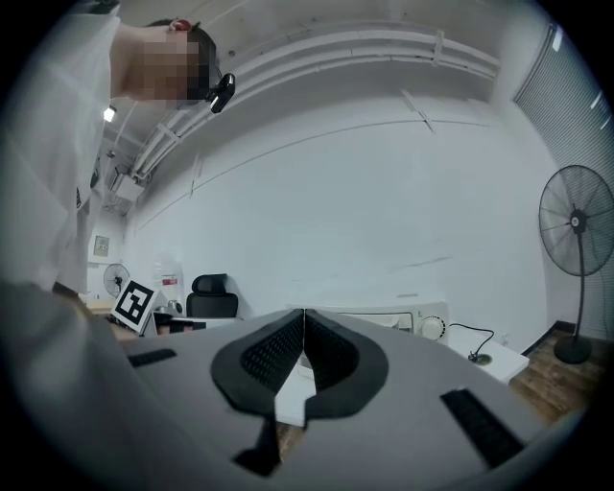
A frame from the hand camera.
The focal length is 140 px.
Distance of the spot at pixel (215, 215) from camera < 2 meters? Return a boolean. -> true
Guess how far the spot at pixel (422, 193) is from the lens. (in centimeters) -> approximately 74.0 centimeters
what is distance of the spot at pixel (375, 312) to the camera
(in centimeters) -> approximately 27.3 centimeters
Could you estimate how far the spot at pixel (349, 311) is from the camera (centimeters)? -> approximately 30.8 centimeters
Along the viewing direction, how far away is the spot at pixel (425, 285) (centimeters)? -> approximately 65.9 centimeters
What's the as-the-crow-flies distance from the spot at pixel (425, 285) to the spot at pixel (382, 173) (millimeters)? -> approximately 739 millimeters
